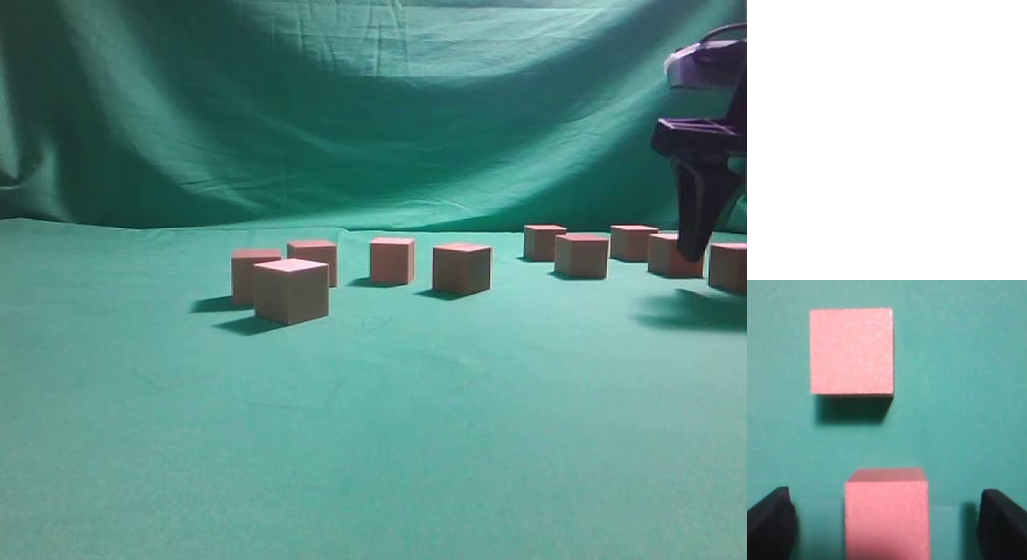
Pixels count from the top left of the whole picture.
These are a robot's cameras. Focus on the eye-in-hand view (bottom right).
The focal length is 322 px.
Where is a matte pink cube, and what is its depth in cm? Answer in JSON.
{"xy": [886, 516], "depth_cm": 11.6}
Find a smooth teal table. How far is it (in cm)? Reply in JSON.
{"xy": [991, 367], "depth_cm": 14.3}
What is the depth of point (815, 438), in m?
0.146
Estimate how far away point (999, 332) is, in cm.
14.3
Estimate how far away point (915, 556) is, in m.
0.115
